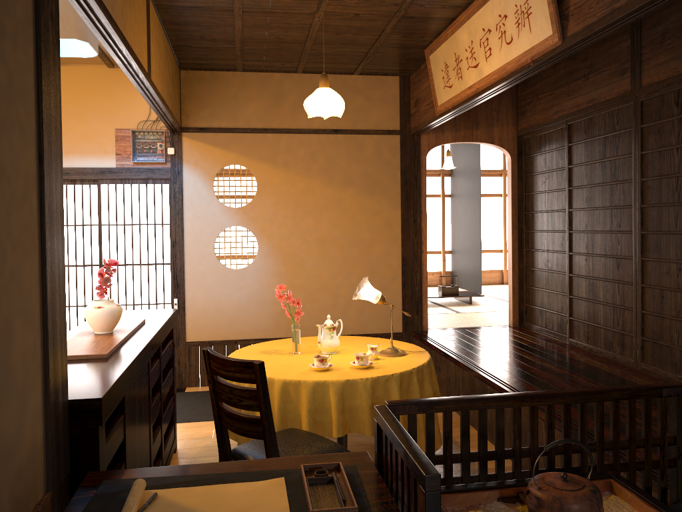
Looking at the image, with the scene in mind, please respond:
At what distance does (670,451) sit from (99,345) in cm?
241

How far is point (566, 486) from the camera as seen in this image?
1572 millimetres

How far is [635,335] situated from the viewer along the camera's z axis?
4.37m

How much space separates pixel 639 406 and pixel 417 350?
4.42 feet

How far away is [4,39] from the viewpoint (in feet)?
4.91

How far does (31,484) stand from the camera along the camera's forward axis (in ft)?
5.33

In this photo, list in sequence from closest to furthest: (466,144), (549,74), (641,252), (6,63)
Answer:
(6,63) < (641,252) < (549,74) < (466,144)

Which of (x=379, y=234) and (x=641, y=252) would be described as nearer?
(x=641, y=252)

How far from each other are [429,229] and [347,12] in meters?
10.9

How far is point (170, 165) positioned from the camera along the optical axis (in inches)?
221

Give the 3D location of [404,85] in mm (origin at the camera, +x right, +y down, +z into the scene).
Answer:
(642, -1553, 5963)

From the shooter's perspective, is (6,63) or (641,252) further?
(641,252)

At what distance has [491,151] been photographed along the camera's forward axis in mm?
15198

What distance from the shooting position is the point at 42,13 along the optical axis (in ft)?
5.69

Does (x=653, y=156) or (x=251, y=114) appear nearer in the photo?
(x=653, y=156)

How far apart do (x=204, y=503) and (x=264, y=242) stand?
13.9ft

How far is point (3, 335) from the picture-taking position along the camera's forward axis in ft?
4.78

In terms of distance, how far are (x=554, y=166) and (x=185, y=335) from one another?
3.86 m

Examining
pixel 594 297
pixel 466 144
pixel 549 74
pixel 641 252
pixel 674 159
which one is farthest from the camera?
pixel 466 144

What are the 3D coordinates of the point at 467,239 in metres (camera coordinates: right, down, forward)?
(2.08, 0.00, 9.75)

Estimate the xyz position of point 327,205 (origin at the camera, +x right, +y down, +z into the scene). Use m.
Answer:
(-0.14, -0.33, 5.87)

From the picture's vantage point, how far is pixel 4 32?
150 cm

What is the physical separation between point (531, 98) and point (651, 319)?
2.60m
